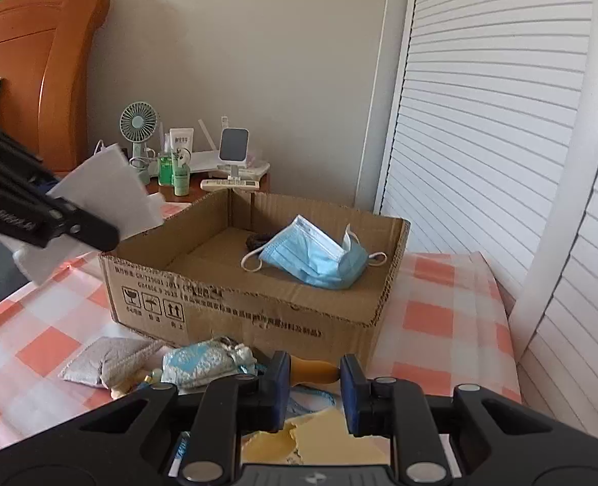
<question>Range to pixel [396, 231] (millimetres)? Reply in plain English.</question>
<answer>479 millimeters.</answer>
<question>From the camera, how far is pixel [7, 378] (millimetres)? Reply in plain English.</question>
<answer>Roughly 260 millimeters.</answer>
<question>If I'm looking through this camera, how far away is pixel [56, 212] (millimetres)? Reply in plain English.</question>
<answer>About 155 millimeters from the camera.</answer>
